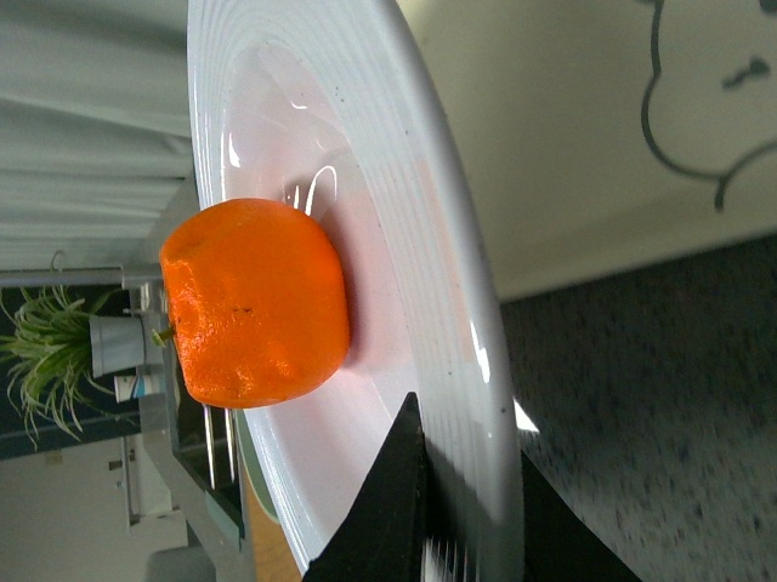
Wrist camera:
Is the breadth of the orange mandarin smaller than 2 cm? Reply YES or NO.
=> NO
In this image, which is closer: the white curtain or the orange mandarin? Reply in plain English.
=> The orange mandarin, it seems.
